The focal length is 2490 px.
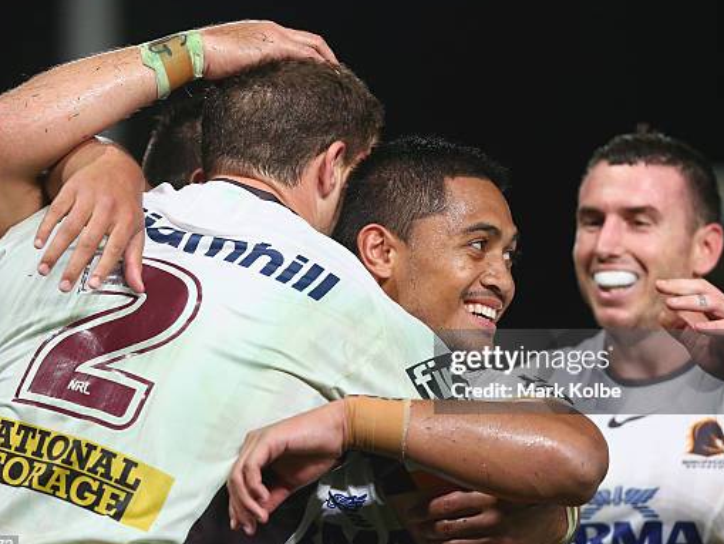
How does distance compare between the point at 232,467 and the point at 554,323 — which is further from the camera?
the point at 554,323

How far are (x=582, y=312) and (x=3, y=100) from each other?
6527 mm

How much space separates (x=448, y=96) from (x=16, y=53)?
7.49 feet

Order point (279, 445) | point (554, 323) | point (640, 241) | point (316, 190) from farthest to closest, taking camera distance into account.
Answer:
point (554, 323) > point (640, 241) > point (316, 190) > point (279, 445)

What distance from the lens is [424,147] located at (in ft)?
23.6

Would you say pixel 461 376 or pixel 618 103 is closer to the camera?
pixel 461 376

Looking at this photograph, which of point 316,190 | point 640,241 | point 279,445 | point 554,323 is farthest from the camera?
point 554,323

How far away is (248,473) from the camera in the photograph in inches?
195

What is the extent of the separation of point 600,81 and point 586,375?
4001mm

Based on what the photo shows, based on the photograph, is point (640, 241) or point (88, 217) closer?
point (88, 217)

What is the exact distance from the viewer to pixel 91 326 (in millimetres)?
5366

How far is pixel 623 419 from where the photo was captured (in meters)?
9.21

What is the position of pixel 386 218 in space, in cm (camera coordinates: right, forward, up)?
(7, 698, 15)

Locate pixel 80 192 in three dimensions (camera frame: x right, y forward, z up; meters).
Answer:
(-0.65, 5.76, 0.18)

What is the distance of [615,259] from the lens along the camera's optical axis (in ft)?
31.3

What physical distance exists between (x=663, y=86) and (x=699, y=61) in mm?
239

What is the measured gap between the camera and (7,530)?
16.8 ft

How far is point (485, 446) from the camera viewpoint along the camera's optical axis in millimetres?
5231

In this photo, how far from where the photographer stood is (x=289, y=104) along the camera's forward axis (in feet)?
20.8

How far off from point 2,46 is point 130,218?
24.4ft

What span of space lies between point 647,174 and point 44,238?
14.8 ft

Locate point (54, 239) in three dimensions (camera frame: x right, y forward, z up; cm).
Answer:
(-69, 560, 7)

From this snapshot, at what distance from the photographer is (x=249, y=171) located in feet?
20.4
